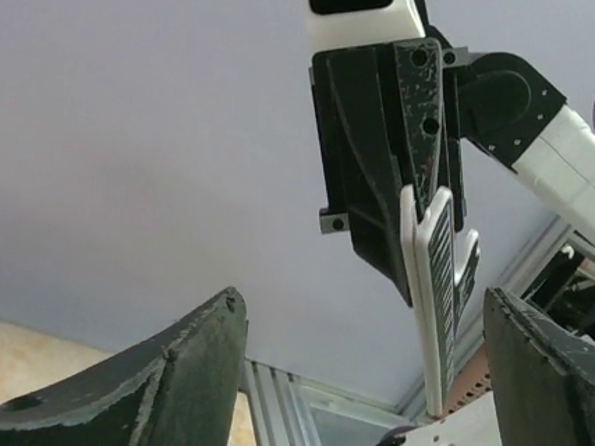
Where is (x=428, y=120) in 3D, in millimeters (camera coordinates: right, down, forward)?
(60, -47, 244)

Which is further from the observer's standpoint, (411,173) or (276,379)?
(276,379)

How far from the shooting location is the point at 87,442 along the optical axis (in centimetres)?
6.8

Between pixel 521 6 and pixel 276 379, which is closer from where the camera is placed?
pixel 521 6

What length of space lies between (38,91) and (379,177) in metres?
0.444

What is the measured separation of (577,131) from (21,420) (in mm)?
358

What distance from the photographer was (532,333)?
10.2 cm

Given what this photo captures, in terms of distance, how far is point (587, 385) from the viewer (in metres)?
0.077

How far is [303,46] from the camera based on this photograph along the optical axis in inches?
23.44

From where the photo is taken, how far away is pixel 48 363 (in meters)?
0.569

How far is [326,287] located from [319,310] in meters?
0.036

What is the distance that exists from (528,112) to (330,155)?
0.143 meters

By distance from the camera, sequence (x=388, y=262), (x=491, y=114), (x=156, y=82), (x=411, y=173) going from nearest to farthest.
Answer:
(x=411, y=173) < (x=388, y=262) < (x=491, y=114) < (x=156, y=82)

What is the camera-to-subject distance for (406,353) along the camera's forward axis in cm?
82.7

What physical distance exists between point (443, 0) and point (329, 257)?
0.340 meters

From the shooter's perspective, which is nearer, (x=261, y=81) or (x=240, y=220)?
(x=261, y=81)

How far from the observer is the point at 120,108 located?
1.914 feet

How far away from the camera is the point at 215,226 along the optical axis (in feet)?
2.179

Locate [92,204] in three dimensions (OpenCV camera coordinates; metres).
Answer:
(-0.220, -0.020, 0.618)

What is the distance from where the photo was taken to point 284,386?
2.471 feet

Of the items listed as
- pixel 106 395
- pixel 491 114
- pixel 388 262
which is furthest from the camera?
pixel 491 114

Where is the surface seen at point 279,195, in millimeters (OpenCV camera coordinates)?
(-20, -33, 667)
